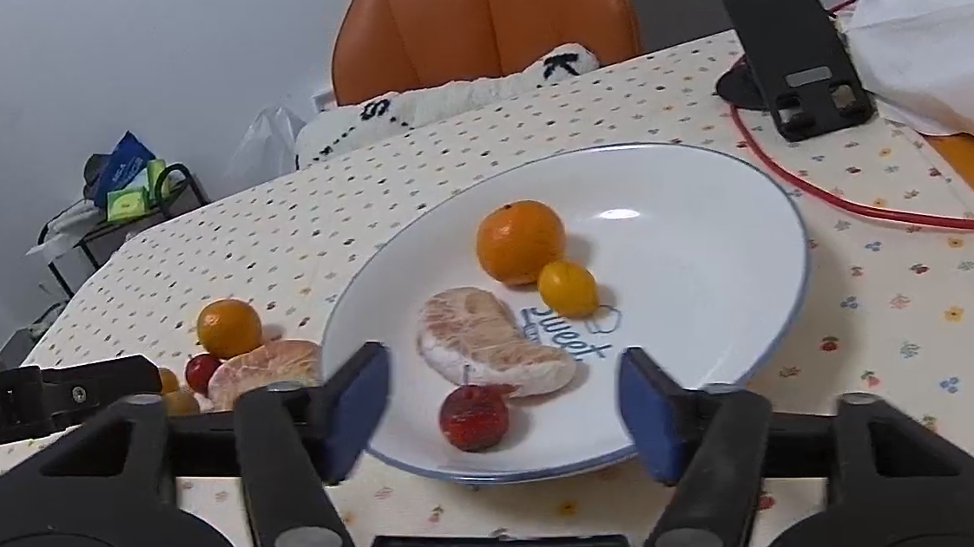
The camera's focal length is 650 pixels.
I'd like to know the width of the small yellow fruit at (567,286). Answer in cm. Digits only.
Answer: 3.0
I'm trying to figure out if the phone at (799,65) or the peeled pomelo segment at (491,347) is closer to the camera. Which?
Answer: peeled pomelo segment
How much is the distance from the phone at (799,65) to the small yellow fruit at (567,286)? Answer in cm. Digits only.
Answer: 21.6
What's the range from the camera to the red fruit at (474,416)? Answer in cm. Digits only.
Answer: 22.3
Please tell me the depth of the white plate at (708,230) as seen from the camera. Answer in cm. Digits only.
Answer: 28.0
